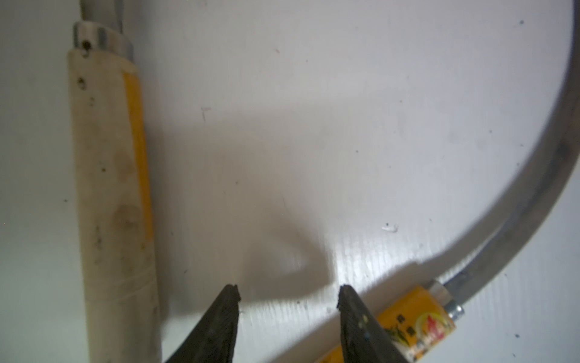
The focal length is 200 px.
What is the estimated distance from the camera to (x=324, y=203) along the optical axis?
0.322ft

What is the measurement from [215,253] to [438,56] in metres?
0.14

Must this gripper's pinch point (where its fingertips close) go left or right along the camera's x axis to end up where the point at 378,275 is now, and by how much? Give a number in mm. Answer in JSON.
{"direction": "right", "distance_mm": 47}

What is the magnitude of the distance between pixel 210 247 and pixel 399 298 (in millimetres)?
102

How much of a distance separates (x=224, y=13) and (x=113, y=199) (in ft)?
0.27

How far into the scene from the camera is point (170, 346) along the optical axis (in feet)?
0.34

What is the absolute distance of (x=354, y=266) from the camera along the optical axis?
0.10 metres

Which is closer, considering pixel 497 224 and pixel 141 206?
pixel 141 206

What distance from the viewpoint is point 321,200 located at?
9.8 centimetres

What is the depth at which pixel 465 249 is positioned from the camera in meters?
0.10

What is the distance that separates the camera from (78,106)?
74 millimetres

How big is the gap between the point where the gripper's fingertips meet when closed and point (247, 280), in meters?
0.02

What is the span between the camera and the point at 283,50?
0.09 meters

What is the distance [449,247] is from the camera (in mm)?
105

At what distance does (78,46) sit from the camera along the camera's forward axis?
7.3 centimetres

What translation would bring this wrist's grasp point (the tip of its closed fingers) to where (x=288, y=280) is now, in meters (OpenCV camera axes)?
(0.000, -0.003, 0.009)

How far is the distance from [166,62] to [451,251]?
160 mm

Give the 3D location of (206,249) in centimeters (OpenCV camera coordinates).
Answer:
(-4.0, 3.1, 9.9)

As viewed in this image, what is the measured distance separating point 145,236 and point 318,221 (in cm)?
7.7

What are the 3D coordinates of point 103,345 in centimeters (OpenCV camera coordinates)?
(-7.3, 6.0, 7.9)

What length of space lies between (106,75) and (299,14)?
0.08 metres

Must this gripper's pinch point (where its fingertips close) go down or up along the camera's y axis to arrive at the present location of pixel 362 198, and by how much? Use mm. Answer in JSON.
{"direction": "up", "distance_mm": 42}

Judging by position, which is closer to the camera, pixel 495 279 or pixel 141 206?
pixel 141 206

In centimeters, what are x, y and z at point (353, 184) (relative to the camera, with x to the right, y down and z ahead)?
(3.1, 0.2, 9.7)

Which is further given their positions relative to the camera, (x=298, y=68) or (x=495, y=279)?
(x=495, y=279)
